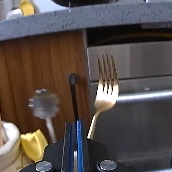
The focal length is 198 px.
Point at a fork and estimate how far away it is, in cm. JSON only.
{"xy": [107, 88], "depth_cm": 20.3}
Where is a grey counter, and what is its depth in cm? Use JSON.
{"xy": [140, 14], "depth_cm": 36.3}
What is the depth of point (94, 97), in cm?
44.1
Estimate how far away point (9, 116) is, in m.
0.478
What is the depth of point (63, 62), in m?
0.431
